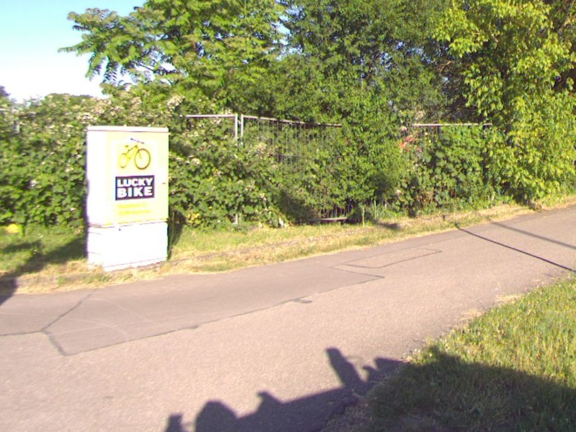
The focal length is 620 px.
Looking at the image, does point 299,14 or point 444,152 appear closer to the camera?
point 299,14

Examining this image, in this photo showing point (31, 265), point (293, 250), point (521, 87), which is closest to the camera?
point (31, 265)

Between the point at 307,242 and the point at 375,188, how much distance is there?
4.08 meters

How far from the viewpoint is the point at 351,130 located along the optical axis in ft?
39.4

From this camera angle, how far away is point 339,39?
1138 centimetres

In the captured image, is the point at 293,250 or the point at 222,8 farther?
the point at 222,8

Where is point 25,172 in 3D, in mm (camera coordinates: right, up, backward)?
(-3729, 637, -9843)

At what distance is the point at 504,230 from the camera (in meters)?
10.00

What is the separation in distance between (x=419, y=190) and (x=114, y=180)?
8.11 metres

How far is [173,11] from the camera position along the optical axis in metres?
11.3

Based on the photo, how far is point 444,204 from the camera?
529 inches

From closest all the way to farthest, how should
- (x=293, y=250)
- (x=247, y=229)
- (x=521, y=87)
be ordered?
(x=293, y=250), (x=247, y=229), (x=521, y=87)

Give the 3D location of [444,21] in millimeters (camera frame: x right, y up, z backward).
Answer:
(2976, 3574, -11412)

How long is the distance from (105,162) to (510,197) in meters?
9.34

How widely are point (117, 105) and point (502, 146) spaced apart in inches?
297

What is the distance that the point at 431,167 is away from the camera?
1316cm

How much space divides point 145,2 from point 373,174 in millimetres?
5099

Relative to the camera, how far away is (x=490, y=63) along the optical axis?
12874mm

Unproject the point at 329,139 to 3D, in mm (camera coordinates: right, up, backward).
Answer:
(790, 1405, -11930)

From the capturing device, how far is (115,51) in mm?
11998

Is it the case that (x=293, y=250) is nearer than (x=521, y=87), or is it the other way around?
(x=293, y=250)

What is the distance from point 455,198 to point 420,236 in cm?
442

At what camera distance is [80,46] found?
12182 mm
